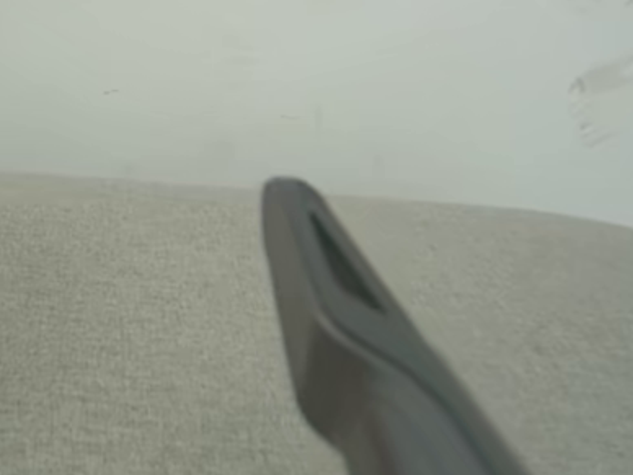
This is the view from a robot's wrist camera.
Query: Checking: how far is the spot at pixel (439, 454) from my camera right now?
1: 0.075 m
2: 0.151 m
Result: 1
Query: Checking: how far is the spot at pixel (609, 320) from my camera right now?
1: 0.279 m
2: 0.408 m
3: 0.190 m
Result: 2
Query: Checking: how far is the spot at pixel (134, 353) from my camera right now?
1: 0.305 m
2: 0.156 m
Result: 1
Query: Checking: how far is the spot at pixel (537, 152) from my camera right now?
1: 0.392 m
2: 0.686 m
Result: 2
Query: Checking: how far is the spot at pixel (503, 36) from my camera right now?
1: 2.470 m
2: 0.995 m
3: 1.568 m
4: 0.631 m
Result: 4
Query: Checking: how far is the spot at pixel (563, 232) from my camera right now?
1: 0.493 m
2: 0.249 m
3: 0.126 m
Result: 1
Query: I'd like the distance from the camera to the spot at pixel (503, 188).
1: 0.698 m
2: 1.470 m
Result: 1
